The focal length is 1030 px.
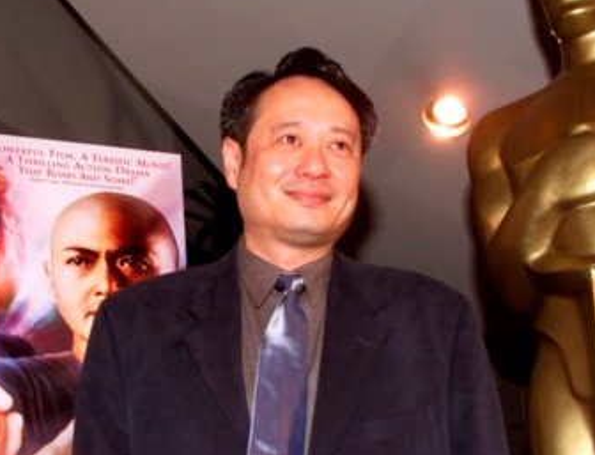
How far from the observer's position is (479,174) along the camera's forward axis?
3126mm

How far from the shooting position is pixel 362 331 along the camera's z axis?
5.14 feet

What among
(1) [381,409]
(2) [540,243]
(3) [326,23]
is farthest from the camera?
(3) [326,23]

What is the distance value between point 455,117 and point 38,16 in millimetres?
1613

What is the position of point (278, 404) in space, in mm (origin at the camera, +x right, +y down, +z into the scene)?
(-26, 253, 1461)

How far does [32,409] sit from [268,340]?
1.03 metres

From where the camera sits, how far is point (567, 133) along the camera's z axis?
286 centimetres

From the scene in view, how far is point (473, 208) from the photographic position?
3.14 meters

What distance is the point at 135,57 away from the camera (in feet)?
13.4

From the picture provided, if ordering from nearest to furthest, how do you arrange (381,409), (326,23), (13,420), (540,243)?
(381,409), (13,420), (540,243), (326,23)

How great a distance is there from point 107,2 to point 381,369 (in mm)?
2715

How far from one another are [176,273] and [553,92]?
1.62m

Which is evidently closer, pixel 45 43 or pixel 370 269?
pixel 370 269

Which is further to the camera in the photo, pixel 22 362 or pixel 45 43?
pixel 45 43

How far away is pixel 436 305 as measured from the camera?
5.31ft

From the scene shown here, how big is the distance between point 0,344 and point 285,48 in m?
1.89

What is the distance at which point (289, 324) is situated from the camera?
1.54 meters

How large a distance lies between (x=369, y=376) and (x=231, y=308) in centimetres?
25

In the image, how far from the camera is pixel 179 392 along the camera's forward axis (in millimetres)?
1515

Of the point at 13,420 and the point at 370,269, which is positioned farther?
the point at 13,420

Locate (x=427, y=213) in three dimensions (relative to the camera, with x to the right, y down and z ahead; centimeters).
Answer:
(53, -6, 429)

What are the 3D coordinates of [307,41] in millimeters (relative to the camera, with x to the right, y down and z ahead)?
(33, -679, 3863)

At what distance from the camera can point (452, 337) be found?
159 cm
